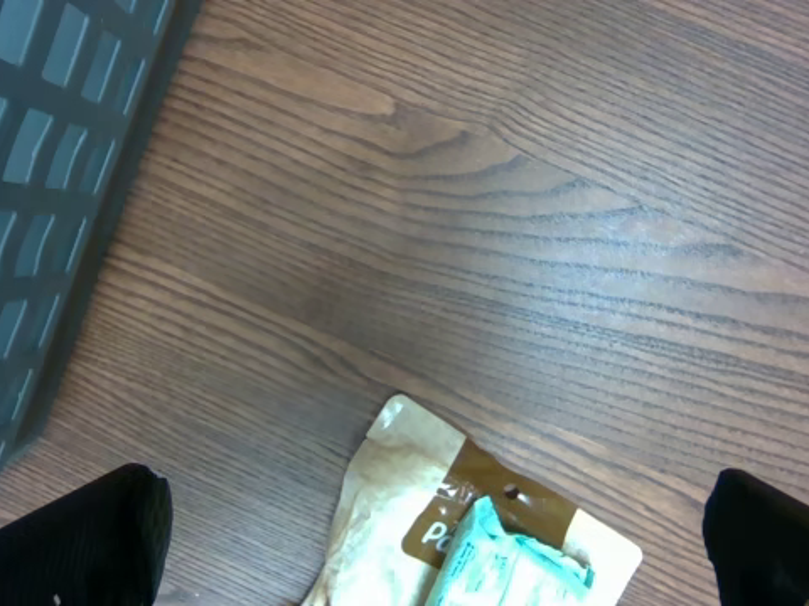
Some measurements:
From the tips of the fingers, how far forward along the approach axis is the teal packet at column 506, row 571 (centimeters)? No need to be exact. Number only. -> 10
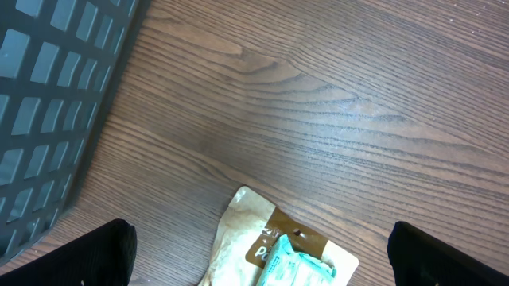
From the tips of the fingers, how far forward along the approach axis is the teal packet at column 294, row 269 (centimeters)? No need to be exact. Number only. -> 10
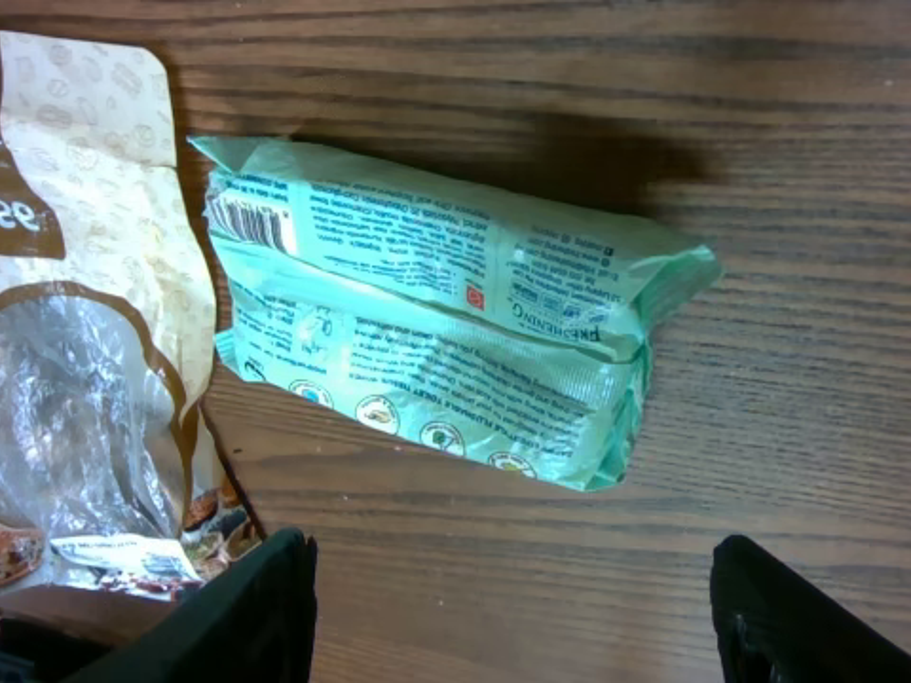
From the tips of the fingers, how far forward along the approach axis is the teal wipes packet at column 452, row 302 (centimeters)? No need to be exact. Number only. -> 6
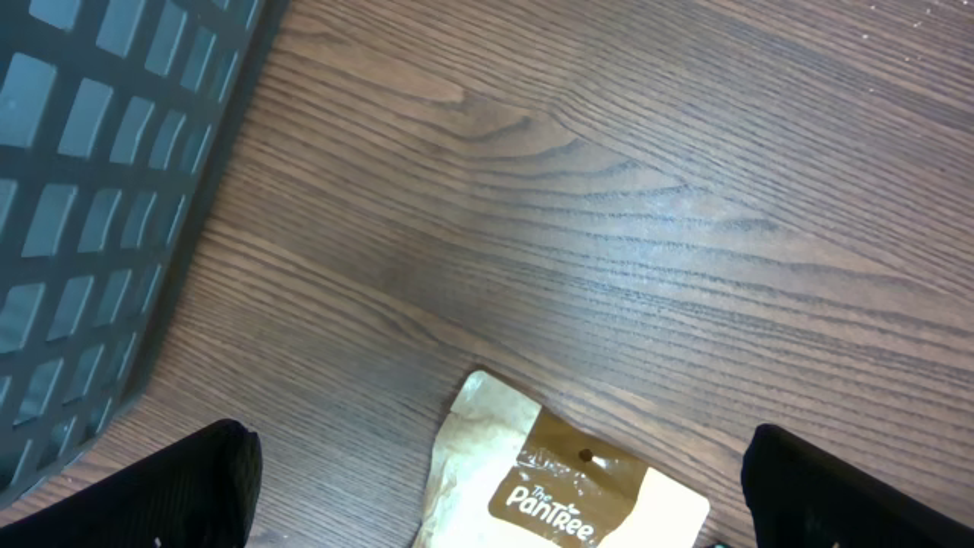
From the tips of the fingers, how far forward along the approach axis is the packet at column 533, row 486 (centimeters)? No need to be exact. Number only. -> 12
